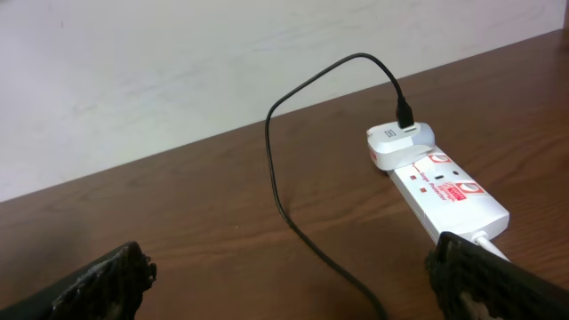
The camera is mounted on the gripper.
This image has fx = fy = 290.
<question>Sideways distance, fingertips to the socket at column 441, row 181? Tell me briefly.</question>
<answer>Measured left/right from the fingertips, the socket at column 441, row 181 sits 16.0 centimetres right.</answer>
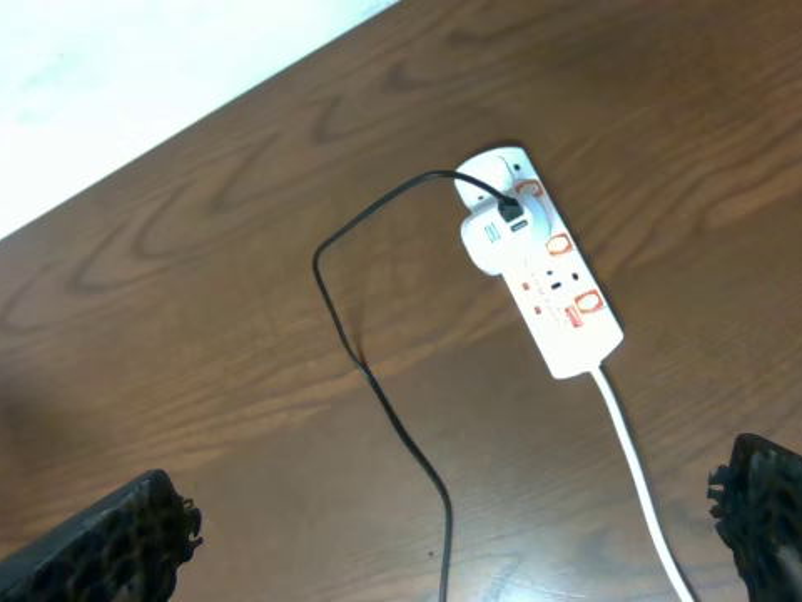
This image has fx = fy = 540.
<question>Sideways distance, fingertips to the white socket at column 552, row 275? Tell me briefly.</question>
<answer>Measured left/right from the fingertips, the white socket at column 552, row 275 sits 9.6 centimetres right.</answer>
